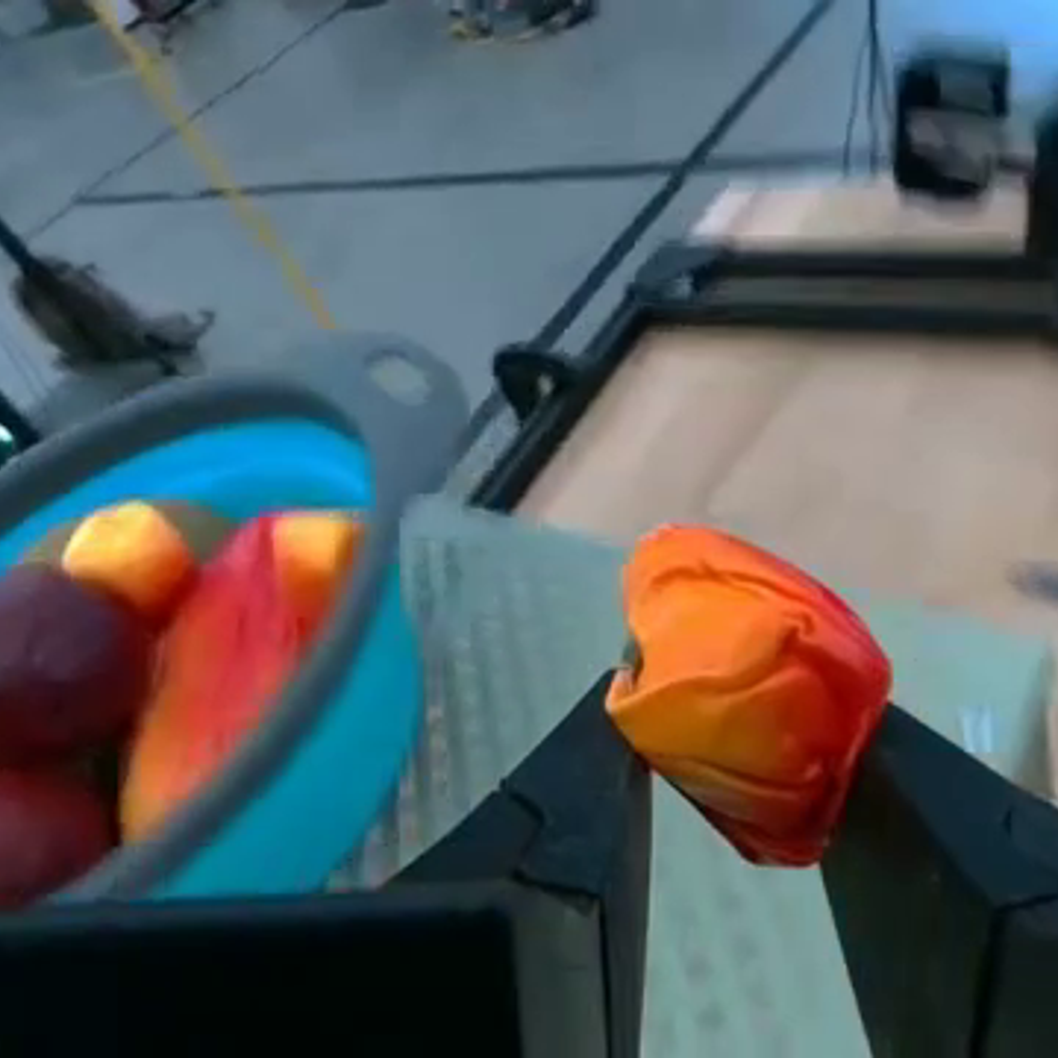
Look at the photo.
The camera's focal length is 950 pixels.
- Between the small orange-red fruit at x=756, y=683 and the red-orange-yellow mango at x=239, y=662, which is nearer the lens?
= small orange-red fruit
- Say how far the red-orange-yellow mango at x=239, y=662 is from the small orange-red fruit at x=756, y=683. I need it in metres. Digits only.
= 0.19
